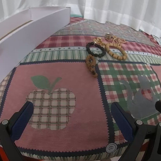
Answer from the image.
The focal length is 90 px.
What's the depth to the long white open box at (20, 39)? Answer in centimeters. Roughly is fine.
21 cm.
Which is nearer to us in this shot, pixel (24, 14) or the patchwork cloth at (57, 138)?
The patchwork cloth at (57, 138).
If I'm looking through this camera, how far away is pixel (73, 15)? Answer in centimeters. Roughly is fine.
53 cm.
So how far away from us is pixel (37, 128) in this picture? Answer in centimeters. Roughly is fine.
15 cm.
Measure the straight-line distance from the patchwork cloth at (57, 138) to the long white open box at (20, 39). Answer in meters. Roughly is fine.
0.27 m.
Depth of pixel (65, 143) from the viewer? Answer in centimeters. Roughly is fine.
14 cm.
